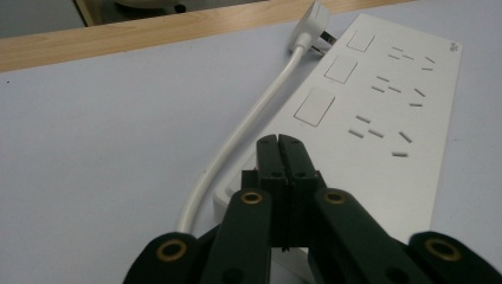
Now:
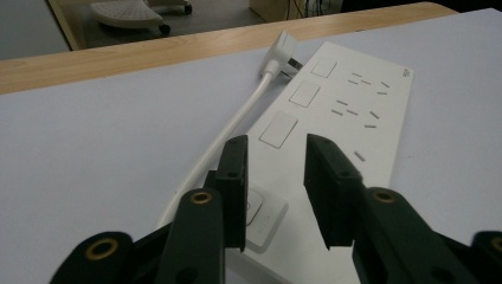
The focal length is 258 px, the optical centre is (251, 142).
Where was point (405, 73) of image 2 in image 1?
[452, 48]
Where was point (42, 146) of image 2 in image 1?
[65, 121]
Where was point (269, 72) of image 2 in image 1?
[300, 46]
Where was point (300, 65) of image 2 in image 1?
[333, 39]
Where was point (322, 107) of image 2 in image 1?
[361, 83]
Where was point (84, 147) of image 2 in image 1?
[108, 123]
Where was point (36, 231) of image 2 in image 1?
[63, 207]
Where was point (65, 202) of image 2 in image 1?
[91, 179]
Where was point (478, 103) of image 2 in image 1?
out of view
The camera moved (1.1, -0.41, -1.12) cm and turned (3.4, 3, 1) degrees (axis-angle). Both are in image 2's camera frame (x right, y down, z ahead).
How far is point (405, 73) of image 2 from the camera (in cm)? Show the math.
Same point in image 1: (452, 48)
Lens distortion: small
Corrected for the turn = (452, 48) rotated by (-3.4, -3, -1) degrees = (426, 65)
Parallax in x = 426 - 405 = 21 px
Pixels from centre = 426 - 251 = 175 px
Depth = (focal length * move right - pixels from centre * move ahead) / parallax = (258 * 1.1 - 175 * (-1.12)) / 21 = (283.8 - (-196)) / 21 = 479.8 / 21 = 22.8 cm
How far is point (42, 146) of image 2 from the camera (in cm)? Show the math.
Same point in image 1: (65, 121)
Lens distortion: small
Corrected for the turn = (65, 121) rotated by (-3.4, -3, -1) degrees = (44, 139)
Parallax in y = 139 - 146 = -7 px, too small to triangulate
Estimated depth ≈ 16.9 cm
